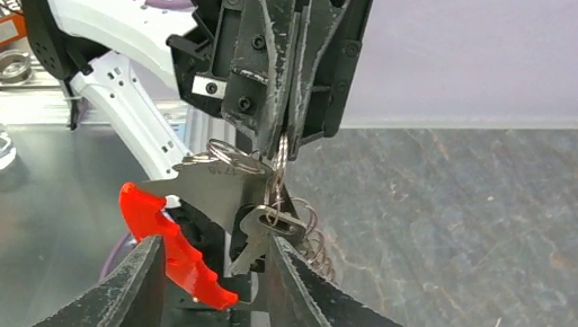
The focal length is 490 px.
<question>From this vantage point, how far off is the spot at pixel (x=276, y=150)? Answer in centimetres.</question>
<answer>18.0 cm.</answer>
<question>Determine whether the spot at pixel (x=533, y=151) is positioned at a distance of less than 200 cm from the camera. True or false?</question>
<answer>True.</answer>
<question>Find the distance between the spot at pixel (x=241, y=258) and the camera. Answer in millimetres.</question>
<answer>189 mm.</answer>
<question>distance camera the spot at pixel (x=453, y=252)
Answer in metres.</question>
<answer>0.743 m.</answer>
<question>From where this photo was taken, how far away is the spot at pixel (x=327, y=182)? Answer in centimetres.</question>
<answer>81.1 cm.</answer>
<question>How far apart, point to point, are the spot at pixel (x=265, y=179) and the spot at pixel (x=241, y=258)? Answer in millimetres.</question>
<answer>34 mm.</answer>
